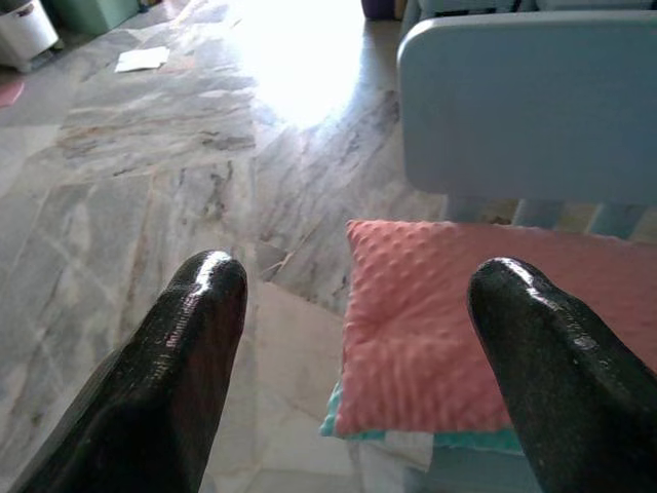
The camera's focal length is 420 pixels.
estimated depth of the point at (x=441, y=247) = 456 mm
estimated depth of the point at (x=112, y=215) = 1162 mm
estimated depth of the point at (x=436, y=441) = 437 mm
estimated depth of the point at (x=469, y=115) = 421 mm
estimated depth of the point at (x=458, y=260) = 440 mm
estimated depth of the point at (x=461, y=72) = 394 mm
